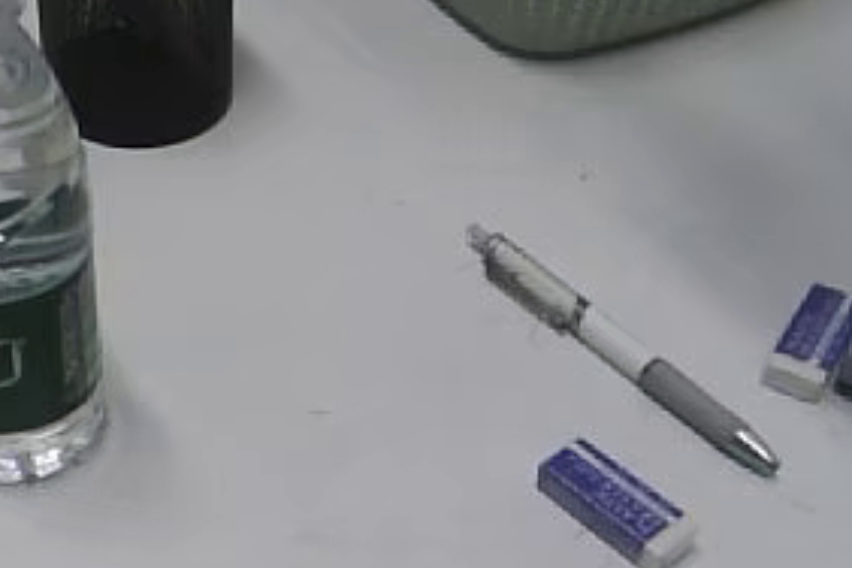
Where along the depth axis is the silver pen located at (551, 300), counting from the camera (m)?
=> 0.535
